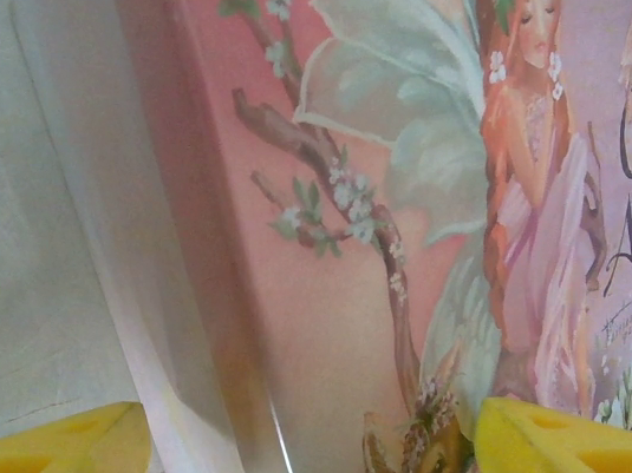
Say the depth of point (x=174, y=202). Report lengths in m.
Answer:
0.067 meters
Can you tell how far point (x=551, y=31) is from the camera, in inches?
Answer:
3.8 inches
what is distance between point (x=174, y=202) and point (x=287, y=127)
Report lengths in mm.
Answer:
20 millimeters
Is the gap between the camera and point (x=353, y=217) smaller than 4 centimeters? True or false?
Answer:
false
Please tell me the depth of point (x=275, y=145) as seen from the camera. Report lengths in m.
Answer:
0.061 meters
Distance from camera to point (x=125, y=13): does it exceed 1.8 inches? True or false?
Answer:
true
